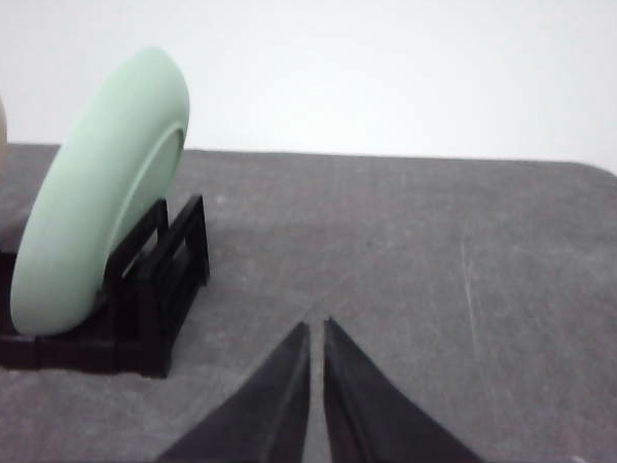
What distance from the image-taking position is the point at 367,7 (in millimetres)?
634

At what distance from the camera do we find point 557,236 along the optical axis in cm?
49.2

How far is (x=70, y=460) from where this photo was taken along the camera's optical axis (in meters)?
0.25

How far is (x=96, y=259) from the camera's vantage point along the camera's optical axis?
0.25 meters

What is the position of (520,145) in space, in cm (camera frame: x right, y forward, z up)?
(32.7, 71.2, 13.2)

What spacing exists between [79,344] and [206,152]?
17.84 inches

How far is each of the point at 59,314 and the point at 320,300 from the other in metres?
0.19

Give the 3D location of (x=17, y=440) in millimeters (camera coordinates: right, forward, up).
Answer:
(-159, 259, -115)

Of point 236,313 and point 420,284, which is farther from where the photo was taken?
point 420,284

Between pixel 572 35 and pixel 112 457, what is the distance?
725 mm

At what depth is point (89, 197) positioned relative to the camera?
0.756 feet

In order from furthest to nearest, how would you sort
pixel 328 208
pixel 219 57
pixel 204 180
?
pixel 219 57, pixel 204 180, pixel 328 208

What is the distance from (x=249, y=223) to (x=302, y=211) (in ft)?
0.22

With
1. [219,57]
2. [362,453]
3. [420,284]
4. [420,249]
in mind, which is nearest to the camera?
[362,453]

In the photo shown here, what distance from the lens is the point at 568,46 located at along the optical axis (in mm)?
645

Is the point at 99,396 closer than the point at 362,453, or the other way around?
the point at 362,453

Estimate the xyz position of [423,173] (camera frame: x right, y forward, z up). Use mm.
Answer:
(162, 655, 82)

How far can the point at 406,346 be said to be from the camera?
33.4 centimetres

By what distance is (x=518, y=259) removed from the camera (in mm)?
445

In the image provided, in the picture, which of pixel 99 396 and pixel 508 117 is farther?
pixel 508 117

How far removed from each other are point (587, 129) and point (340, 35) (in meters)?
0.40

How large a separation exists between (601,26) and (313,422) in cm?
66.6

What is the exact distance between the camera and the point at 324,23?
64.4 cm
